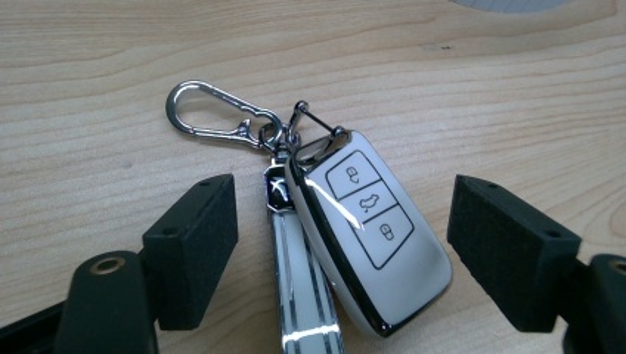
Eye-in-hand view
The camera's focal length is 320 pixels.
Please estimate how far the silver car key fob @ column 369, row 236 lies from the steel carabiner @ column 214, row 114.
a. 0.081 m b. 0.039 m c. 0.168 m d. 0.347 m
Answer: a. 0.081 m
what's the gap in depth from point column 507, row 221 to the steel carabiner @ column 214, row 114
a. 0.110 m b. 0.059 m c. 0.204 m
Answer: b. 0.059 m
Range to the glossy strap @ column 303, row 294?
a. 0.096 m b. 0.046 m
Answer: a. 0.096 m
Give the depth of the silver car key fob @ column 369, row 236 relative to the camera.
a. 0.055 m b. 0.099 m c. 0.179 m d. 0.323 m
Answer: b. 0.099 m
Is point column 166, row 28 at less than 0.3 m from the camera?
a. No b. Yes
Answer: b. Yes
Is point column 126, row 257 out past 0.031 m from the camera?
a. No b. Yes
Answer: b. Yes
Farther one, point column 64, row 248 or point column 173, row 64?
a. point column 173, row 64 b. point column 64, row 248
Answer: a. point column 173, row 64
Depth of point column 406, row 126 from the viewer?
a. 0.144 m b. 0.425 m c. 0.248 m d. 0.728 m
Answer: a. 0.144 m
